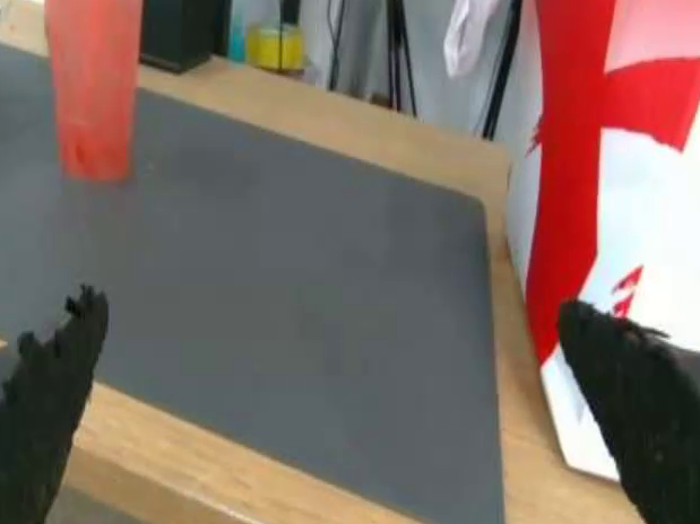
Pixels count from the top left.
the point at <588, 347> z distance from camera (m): 0.121
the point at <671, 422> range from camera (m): 0.097
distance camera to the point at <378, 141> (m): 0.652
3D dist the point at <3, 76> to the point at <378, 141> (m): 0.402
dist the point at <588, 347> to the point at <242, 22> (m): 1.148
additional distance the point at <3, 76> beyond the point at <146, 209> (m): 0.114
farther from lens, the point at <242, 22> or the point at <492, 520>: point at <242, 22>
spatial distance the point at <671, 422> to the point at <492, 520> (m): 0.184
